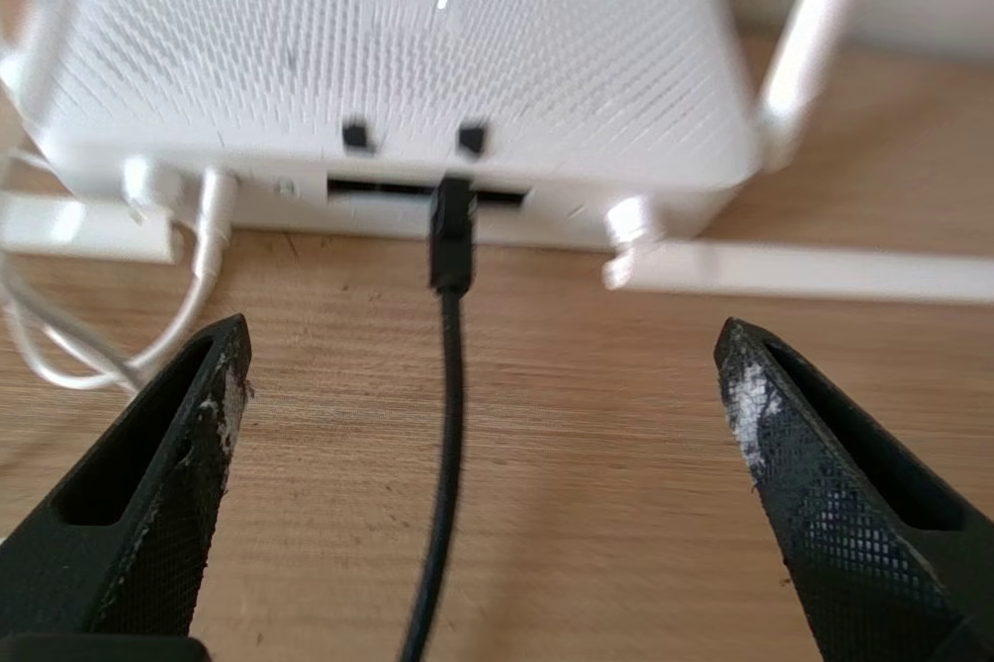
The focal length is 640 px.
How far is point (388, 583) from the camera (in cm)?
16.5
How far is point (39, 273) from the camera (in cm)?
18.7
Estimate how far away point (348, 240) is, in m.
0.205
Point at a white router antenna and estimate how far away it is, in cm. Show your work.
Location: (788, 120)
Edge pixels: (770, 71), (821, 89)
Apparent size = sqrt((821 - 770)^2 + (89 - 71)^2) = 54 px
Actual size: about 1.6 cm
Distance from the camera = focal length * actual size / apparent size = 640 * 1.6 / 54 = 19.0 cm
